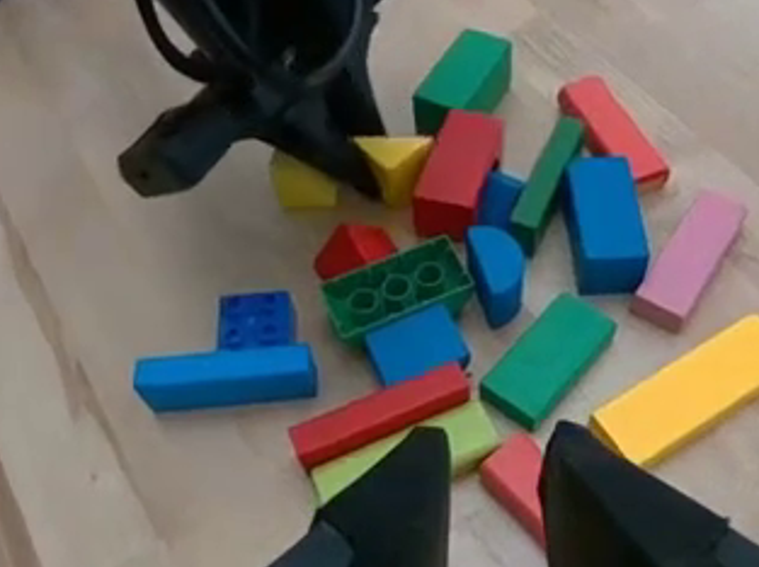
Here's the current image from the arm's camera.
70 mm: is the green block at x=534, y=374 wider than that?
No.
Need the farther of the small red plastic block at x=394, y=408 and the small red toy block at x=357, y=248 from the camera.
That's the small red toy block.
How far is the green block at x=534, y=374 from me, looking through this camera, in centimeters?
Roughly 33.7 cm.
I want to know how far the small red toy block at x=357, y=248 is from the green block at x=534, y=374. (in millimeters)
I'd say 104 mm.
